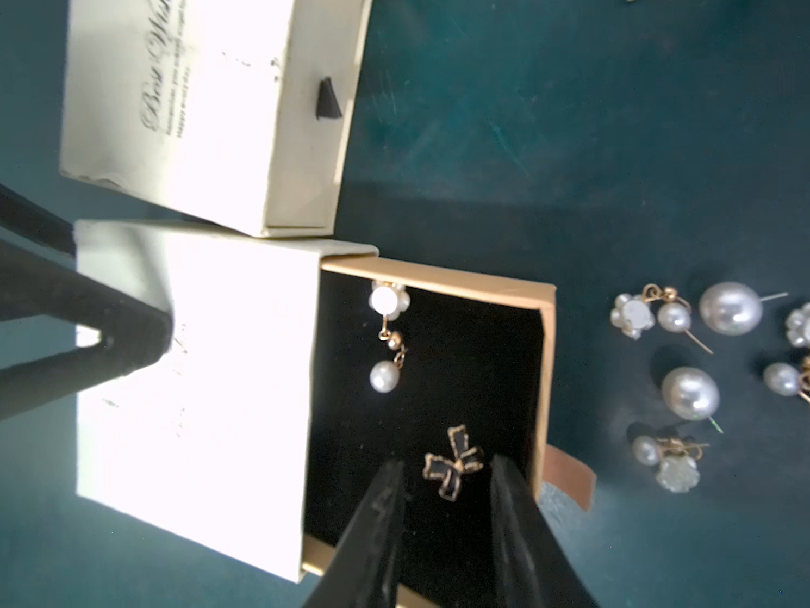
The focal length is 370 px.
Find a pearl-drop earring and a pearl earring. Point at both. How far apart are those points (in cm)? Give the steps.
Pearl-drop earring: at (729, 303), depth ≈ 10.0 cm
Pearl earring: at (674, 454), depth ≈ 11.2 cm
Offset in the image plane ≈ 4.5 cm
Depth offset = 11.2 - 10.0 = 1.2 cm
Total distance = √(offset in the image plane² + depth offset²) = √(4.5² + 1.2²) = 4.7 cm
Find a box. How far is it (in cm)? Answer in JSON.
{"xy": [210, 76], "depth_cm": 10.2}
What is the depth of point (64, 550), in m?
0.184
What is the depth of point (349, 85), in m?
0.125
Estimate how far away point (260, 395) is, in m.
0.107
